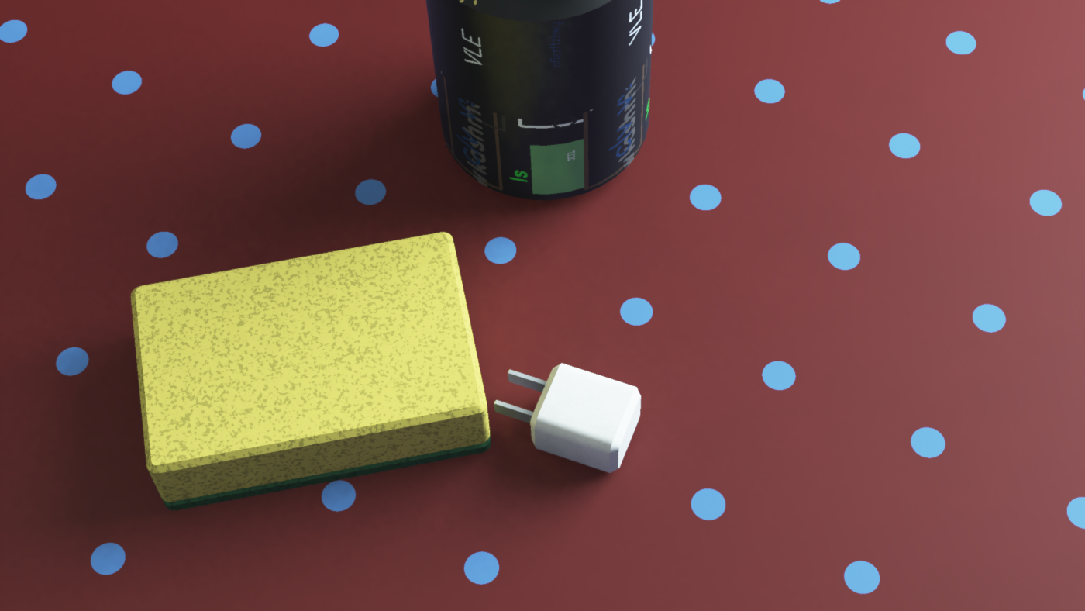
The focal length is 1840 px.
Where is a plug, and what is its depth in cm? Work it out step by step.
Pixel: (579, 415)
Opposite edges: (552, 453), (580, 369)
Size in the image = sqrt((580 - 552)^2 + (453 - 369)^2) = 89 px
Real size: about 3.0 cm
Depth = focal length * real size / size in the image = 1840 * 3.0 / 89 = 62.0 cm
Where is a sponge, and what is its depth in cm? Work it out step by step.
Pixel: (307, 371)
Opposite edges: (141, 401), (473, 339)
Size in the image = sqrt((473 - 141)^2 + (401 - 339)^2) = 338 px
Real size: about 11.2 cm
Depth = focal length * real size / size in the image = 1840 * 11.2 / 338 = 61.0 cm
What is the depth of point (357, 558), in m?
0.614
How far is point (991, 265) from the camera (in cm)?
66.7
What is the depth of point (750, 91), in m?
0.711
